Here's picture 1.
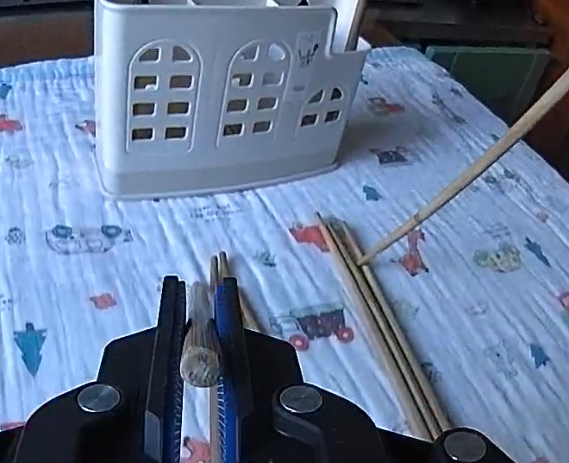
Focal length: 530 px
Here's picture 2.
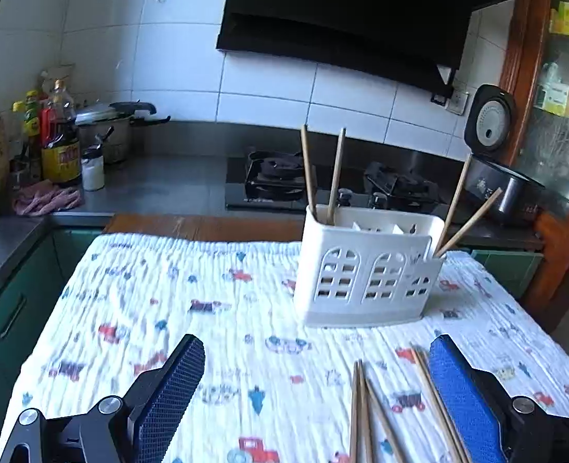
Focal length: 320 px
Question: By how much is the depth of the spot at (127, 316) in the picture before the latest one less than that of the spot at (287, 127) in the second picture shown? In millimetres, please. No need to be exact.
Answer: 866

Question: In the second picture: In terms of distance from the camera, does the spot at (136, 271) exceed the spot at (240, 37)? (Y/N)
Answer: N

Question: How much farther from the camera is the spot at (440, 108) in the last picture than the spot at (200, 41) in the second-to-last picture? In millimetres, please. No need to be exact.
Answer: 886

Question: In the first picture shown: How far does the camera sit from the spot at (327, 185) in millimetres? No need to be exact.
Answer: 421

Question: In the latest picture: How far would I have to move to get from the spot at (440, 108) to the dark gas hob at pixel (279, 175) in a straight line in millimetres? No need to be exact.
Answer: 806

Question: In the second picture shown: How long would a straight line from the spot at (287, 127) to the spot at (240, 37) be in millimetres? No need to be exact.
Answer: 382

